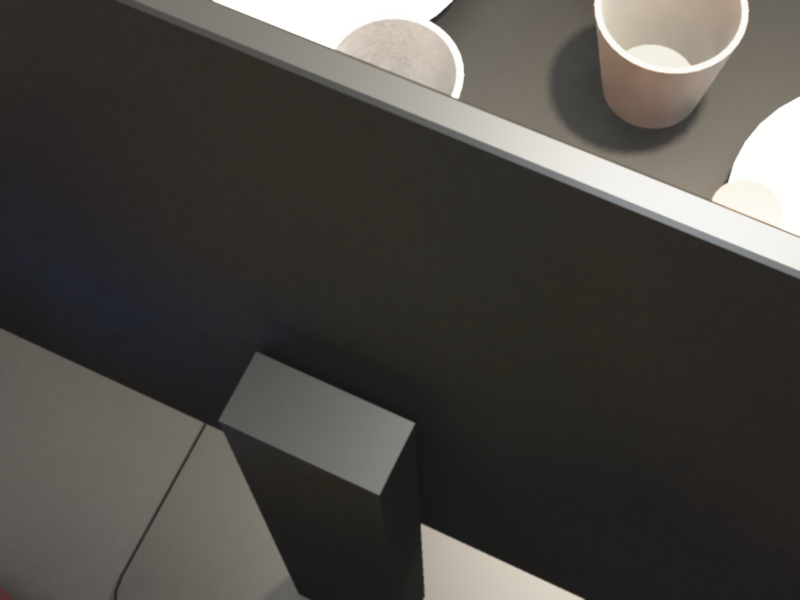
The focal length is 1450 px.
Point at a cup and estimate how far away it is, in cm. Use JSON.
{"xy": [664, 45], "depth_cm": 81.2}
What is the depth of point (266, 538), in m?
0.71
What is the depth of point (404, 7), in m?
0.82
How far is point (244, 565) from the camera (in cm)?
70.1
